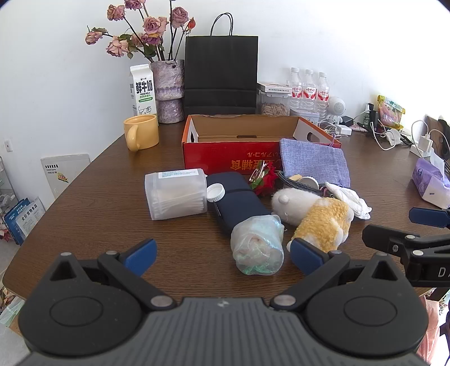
**Question:** I'd like to know the width of the white cap at [216, 191]. Report lengths in centimetres. Answer in a sentence.
**Answer:** A gripper closing on the white cap at [216, 191] needs an opening of about 2.7 centimetres.

**Question:** Compute the depth of the white cap at [216, 191] in camera coordinates. Report lengths in centimetres. Answer in a sentence.
**Answer:** The distance from the camera to the white cap at [216, 191] is 30.5 centimetres.

**Question:** how far away is the white cap at [216, 191] from the milk carton at [141, 75]
Report lengths in centimetres. Answer in a sentence.
**Answer:** The segment joining the milk carton at [141, 75] and the white cap at [216, 191] has a length of 55.1 centimetres.

**Question:** The black paper bag at [221, 65] to the lilac cloth bag at [324, 163], how far? Report lengths in centimetres. Answer in a sentence.
**Answer:** Between the black paper bag at [221, 65] and the lilac cloth bag at [324, 163], the distance is 50.1 centimetres.

